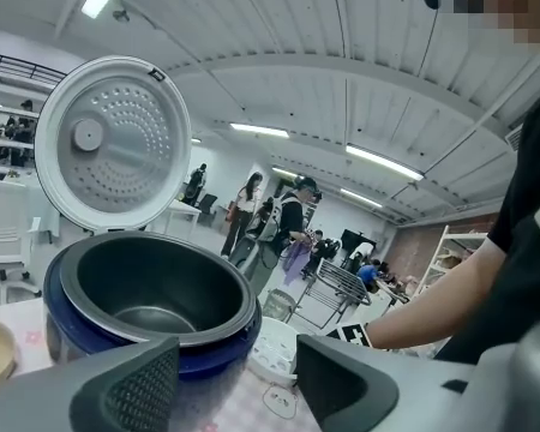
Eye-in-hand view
The distance from the spot at pixel (81, 288) to the dark-blue round rice cooker located at (211, 353) is 0.13 metres.
The distance between the lens and the spot at pixel (275, 112) is 3.27 metres.
The depth of the dark-blue round rice cooker located at (211, 353) is 0.12 metres.
From the spot at pixel (275, 112) to the spot at pixel (222, 327) it is 3.72 metres.
From the viewpoint of this photo, the spot at pixel (333, 247) is 4.43 metres away.
With the spot at pixel (81, 288) set to zero depth, the spot at pixel (349, 118) sits at 2.59 metres.
The spot at pixel (349, 118) lies at a distance from the spot at pixel (333, 247) of about 2.87 metres.
